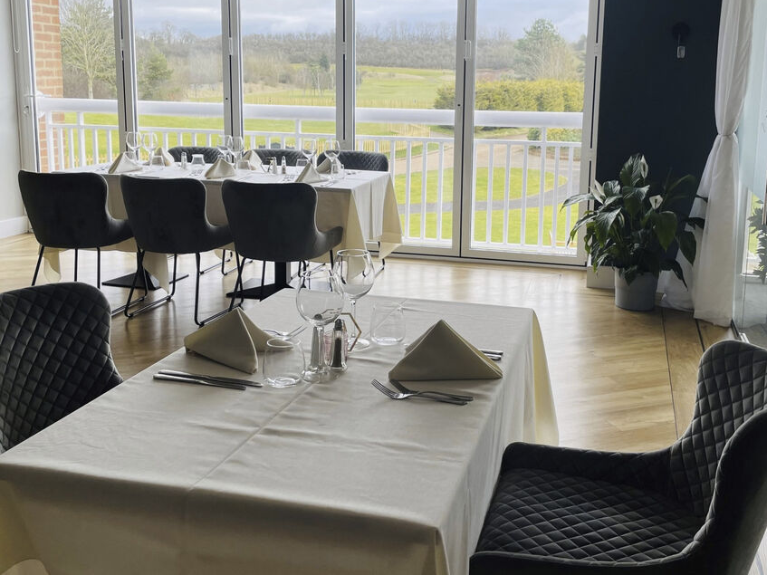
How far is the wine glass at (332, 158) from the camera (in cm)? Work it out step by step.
Edges: (331, 140), (333, 174)
True size ≈ 20.5 cm
Size in pixels = √((333 − 331)² + (174 − 140)²) = 34 px
Focal length ≈ 860 px
Distance from the camera = focal length × true size ÷ size in pixels = 860 × 20.5 ÷ 34 = 518.5 cm
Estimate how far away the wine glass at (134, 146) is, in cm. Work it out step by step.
Edges: (133, 131), (133, 159)
True size ≈ 17.5 cm
Size in pixels = 159 − 131 = 28 px
Distance from the camera = focal length × true size ÷ size in pixels = 860 × 17.5 ÷ 28 = 537.5 cm
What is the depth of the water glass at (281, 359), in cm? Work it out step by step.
Edges: (282, 338), (282, 388)
True size ≈ 10.9 cm
Size in pixels = 388 − 338 = 50 px
Distance from the camera = focal length × true size ÷ size in pixels = 860 × 10.9 ÷ 50 = 187.5 cm
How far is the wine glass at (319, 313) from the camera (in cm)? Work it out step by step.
Edges: (320, 267), (320, 381)
True size ≈ 25.9 cm
Size in pixels = 381 − 267 = 114 px
Distance from the camera = focal length × true size ÷ size in pixels = 860 × 25.9 ÷ 114 = 195.4 cm
